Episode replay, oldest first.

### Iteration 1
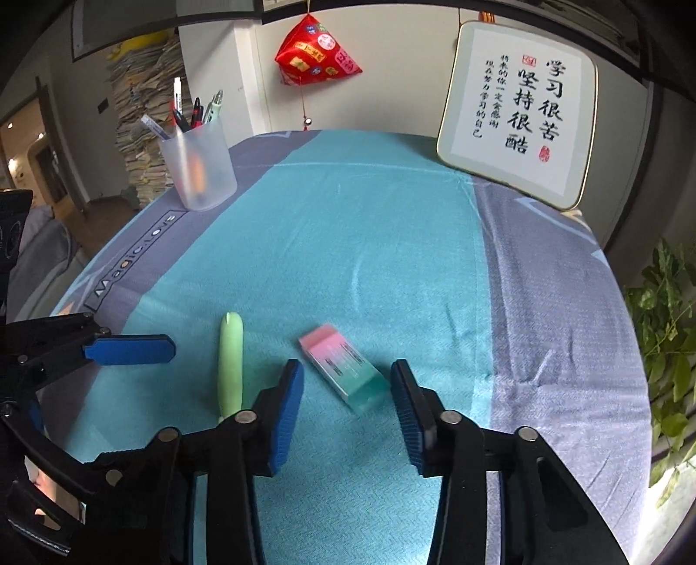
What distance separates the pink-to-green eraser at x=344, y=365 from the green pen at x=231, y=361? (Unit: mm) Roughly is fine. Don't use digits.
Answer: Fifty-nine millimetres.

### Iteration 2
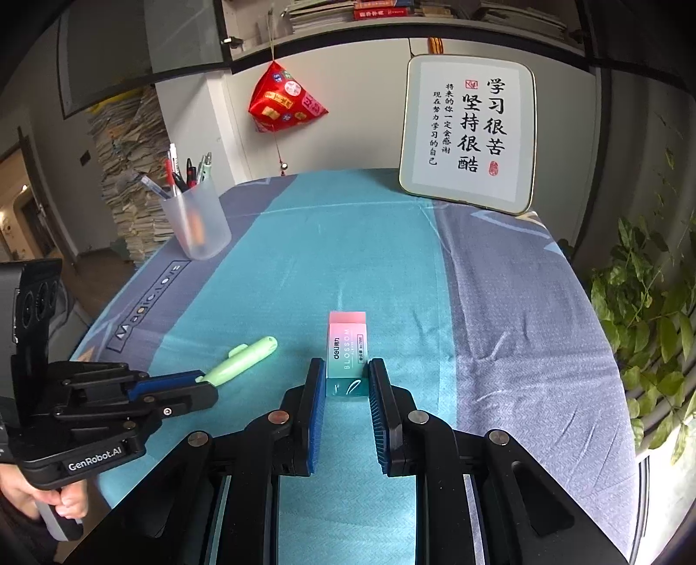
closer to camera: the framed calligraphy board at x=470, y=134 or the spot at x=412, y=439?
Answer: The spot at x=412, y=439.
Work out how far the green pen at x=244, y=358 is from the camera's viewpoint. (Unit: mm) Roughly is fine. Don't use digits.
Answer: One hundred seventy-five millimetres.
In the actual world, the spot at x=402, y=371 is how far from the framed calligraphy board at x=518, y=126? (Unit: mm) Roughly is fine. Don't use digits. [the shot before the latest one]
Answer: Three hundred eleven millimetres.
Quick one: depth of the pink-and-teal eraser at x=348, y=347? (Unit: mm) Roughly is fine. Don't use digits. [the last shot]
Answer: One hundred twenty-six millimetres.
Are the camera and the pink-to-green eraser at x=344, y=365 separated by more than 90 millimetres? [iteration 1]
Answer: Yes.
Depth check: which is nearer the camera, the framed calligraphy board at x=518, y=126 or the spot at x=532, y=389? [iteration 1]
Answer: The spot at x=532, y=389.
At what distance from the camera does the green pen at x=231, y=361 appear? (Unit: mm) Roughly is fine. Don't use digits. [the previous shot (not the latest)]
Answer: One hundred twenty-seven millimetres.
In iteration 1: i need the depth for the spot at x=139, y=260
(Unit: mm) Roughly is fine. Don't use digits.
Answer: Two hundred eleven millimetres.
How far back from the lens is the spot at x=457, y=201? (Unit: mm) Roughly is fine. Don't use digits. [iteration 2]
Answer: Three hundred twenty-seven millimetres.
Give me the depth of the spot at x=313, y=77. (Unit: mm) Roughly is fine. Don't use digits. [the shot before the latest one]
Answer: Four hundred fifty millimetres.
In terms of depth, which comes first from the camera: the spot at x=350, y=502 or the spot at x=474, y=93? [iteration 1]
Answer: The spot at x=350, y=502.
